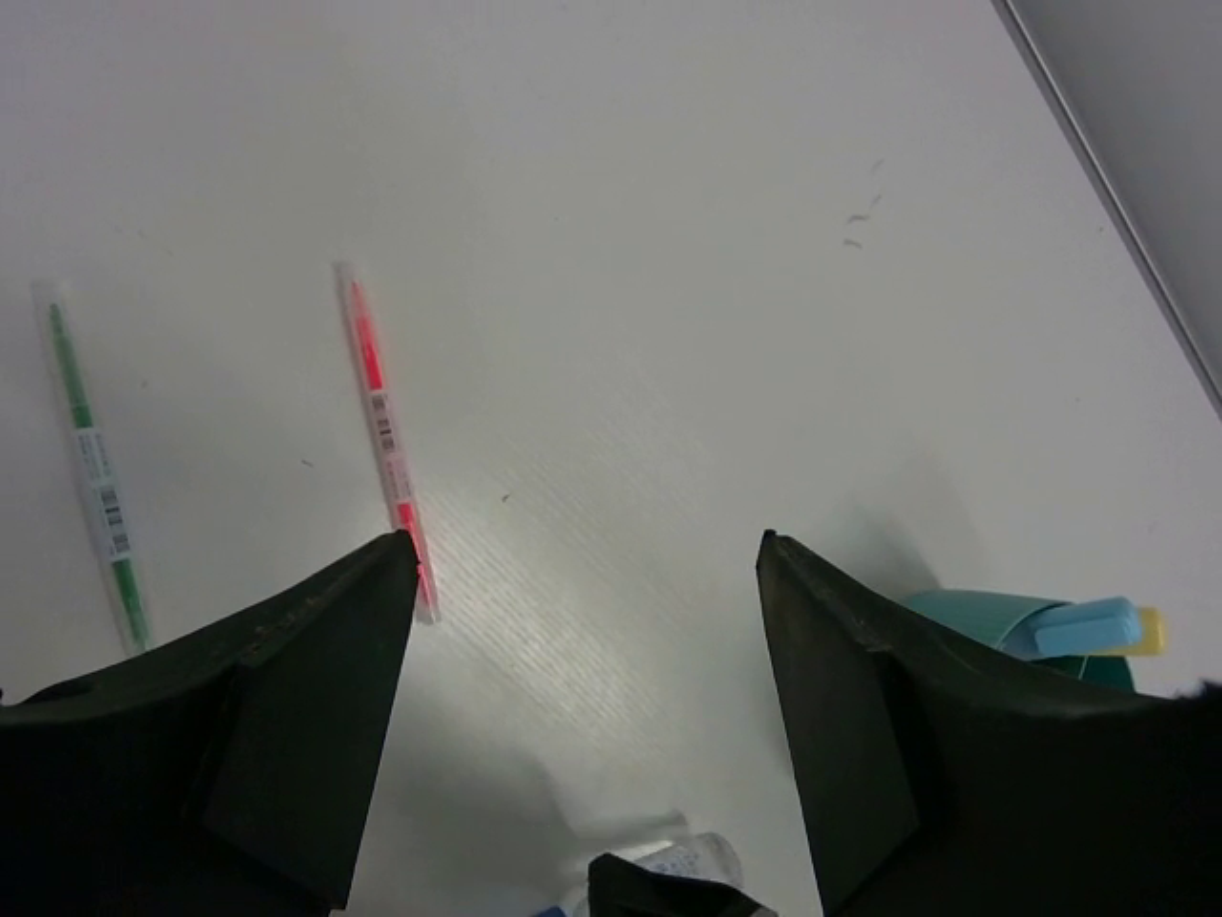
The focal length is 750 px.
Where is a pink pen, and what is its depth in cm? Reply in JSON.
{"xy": [388, 440], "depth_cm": 30.8}
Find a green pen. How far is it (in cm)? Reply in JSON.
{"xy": [96, 467], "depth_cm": 26.4}
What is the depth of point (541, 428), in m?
0.343
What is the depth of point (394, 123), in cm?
31.9
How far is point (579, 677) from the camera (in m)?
0.346
